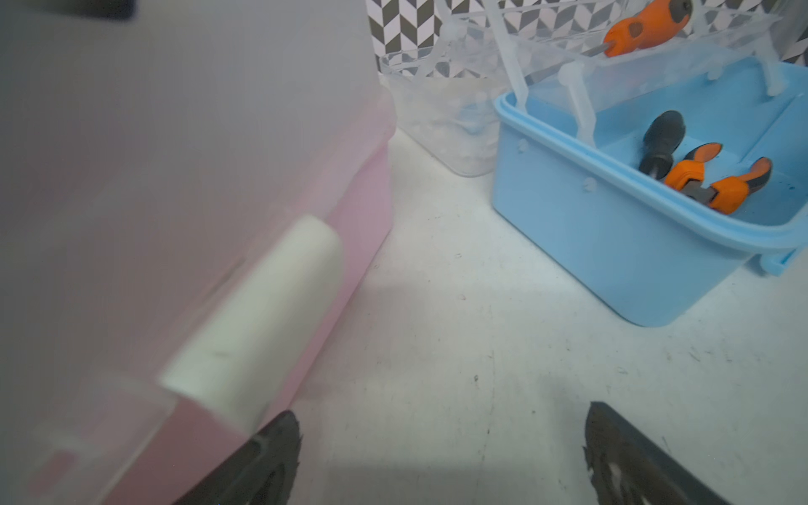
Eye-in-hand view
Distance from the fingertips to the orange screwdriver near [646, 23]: 32 centimeters.
